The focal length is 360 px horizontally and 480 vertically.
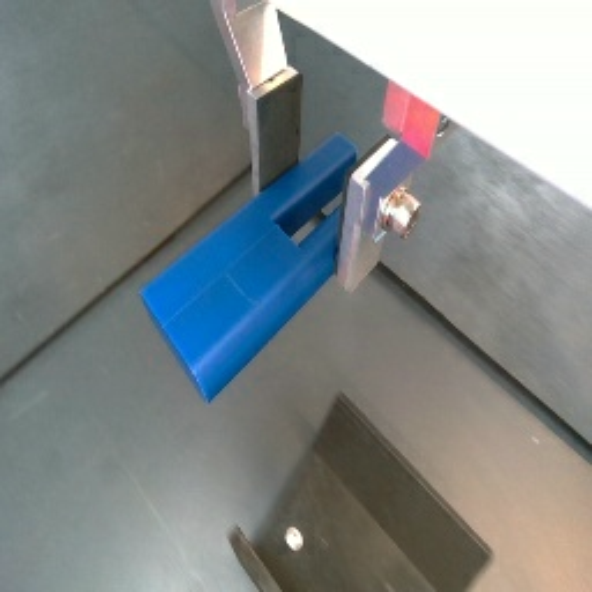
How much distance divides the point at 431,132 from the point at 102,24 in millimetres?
325

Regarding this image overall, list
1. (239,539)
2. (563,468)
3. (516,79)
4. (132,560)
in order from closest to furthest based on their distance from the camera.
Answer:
(516,79), (239,539), (132,560), (563,468)

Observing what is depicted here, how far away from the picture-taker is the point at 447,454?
28.2 centimetres

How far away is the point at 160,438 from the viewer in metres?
0.278

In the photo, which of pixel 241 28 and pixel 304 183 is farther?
pixel 304 183

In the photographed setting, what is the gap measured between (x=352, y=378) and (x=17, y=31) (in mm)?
336

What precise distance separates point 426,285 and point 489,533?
0.507 ft

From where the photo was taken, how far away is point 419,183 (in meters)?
0.332

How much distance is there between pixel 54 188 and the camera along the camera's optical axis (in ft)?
0.977

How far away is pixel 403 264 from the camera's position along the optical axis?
33.9 centimetres

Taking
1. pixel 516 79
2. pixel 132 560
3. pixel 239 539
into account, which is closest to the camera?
pixel 516 79

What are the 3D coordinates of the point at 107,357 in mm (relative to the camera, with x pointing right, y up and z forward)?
(-154, -38, 305)

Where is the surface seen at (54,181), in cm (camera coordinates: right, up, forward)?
(-19.5, 7.3, 29.8)

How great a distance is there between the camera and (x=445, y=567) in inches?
9.11

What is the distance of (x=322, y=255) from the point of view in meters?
0.135

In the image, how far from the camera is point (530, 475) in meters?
0.277

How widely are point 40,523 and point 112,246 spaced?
17.1 cm

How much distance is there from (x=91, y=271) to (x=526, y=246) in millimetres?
371

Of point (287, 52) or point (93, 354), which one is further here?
point (287, 52)

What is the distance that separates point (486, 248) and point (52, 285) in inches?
14.55

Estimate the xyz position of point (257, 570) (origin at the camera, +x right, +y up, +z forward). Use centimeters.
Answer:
(-1.6, -10.6, 18.7)

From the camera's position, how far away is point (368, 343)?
32.2cm

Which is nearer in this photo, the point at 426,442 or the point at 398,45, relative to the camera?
the point at 398,45
